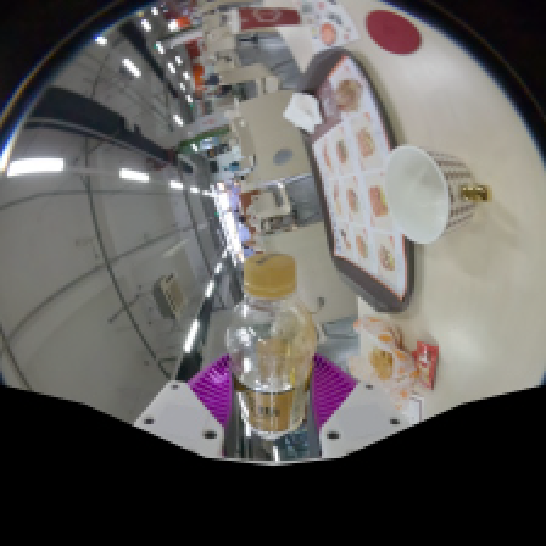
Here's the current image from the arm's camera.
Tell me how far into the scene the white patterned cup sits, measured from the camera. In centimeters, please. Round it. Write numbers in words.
eleven centimetres

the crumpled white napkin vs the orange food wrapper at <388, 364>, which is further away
the crumpled white napkin

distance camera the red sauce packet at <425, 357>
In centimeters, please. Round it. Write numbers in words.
twenty-two centimetres

